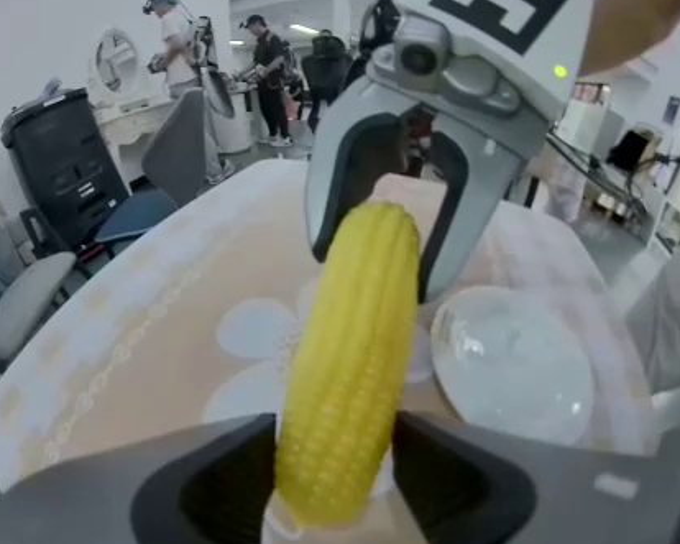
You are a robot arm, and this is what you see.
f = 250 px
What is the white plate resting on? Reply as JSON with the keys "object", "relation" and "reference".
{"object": "white plate", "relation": "on", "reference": "table"}

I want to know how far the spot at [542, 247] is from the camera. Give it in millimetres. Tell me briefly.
Roughly 316 millimeters from the viewpoint.

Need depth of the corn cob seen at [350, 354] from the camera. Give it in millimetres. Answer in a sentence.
The corn cob seen at [350, 354] sits about 101 millimeters away.

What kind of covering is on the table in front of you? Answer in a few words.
A patterned tablecloth with flowers

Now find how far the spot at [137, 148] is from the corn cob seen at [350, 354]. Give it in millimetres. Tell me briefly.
2747 millimeters or so.

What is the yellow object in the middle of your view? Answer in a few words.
A corn cob

